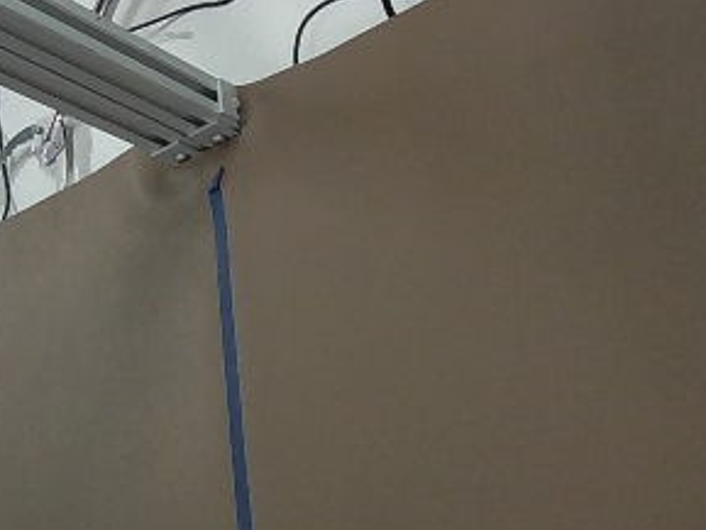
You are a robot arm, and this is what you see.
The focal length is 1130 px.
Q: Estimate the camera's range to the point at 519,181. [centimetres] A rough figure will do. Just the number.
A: 59
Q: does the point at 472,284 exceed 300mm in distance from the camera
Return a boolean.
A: true
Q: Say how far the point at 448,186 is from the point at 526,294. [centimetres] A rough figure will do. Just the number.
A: 8
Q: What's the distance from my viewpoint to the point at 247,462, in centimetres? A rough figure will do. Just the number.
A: 65
